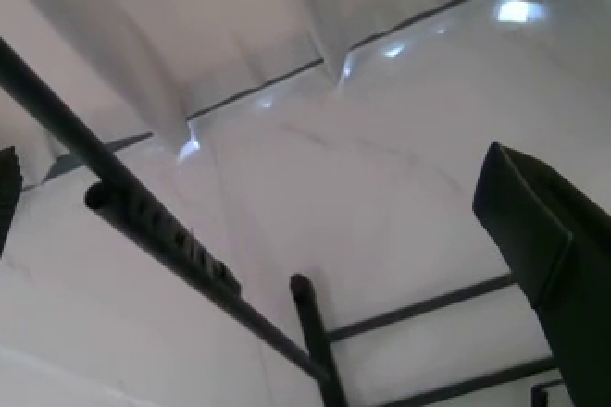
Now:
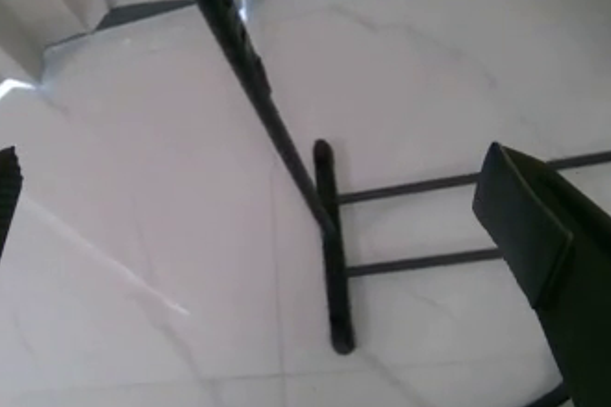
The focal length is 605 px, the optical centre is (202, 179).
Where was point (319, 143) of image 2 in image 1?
[295, 278]
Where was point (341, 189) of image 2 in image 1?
[328, 326]
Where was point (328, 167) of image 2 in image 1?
[310, 303]
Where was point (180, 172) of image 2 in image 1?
[157, 327]
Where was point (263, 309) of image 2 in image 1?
out of view
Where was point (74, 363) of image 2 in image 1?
out of view
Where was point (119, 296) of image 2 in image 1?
out of view
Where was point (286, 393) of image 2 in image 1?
out of view
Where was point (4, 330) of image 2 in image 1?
out of view
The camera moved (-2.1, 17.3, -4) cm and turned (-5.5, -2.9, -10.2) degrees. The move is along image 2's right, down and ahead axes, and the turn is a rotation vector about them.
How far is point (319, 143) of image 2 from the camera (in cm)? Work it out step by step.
Match in image 1: (295, 278)
Lens distortion: small
Corrected for the turn = (295, 278) rotated by (5.5, 2.9, 10.2) degrees = (311, 237)
Parallax in y = 237 - 143 = 94 px
Pixels from centre = 237 - 179 = 58 px
Depth = (focal length * move down - pixels from centre * move ahead) / parallax = (605 * 17.3 - 58 * (-4)) / 94 = (10466.5 - (-232)) / 94 = 10698.5 / 94 = 113.8 cm
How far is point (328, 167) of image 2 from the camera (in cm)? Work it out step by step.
Match in image 1: (310, 303)
Lens distortion: small
Corrected for the turn = (310, 303) rotated by (5.5, 2.9, 10.2) degrees = (321, 264)
Parallax in y = 264 - 167 = 97 px
Pixels from centre = 264 - 179 = 85 px
Depth = (focal length * move down - pixels from centre * move ahead) / parallax = (605 * 17.3 - 85 * (-4)) / 97 = (10466.5 - (-340)) / 97 = 10806.5 / 97 = 111.4 cm
